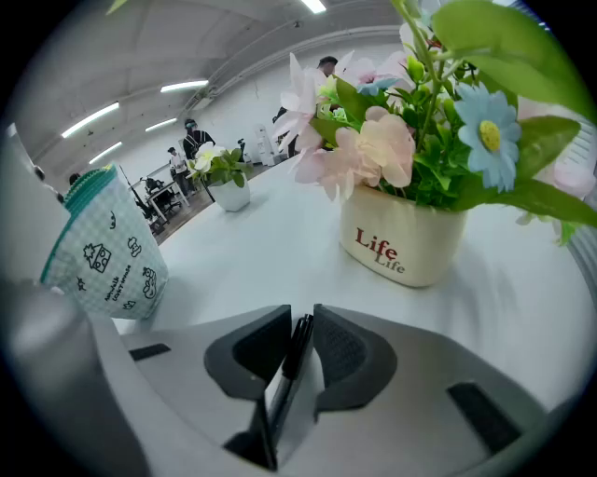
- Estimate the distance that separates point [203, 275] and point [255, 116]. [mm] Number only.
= 4839
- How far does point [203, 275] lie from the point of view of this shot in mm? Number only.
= 168
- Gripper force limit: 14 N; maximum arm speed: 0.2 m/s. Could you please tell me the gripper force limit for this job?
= The gripper force limit is 14 N.
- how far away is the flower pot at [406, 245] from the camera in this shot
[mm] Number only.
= 89
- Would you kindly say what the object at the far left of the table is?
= A zippered pouch
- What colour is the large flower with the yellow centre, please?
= Light blue
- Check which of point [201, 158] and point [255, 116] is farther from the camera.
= point [255, 116]
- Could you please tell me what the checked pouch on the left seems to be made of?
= Fabric
